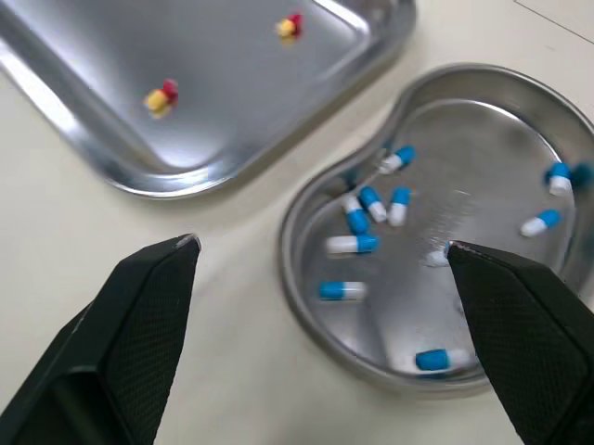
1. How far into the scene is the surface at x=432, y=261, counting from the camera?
The depth is 17.3 cm.
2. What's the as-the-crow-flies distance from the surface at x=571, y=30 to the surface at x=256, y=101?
Best guess: 22.5 cm.
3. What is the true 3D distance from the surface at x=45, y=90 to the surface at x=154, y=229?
I get 9.8 cm.
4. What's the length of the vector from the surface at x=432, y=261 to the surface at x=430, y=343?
They're about 3.8 cm apart.
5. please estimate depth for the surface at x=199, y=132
Approximately 20.6 cm.
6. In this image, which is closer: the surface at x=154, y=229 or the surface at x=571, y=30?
The surface at x=154, y=229 is closer.
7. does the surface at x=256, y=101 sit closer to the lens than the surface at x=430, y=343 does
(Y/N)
N
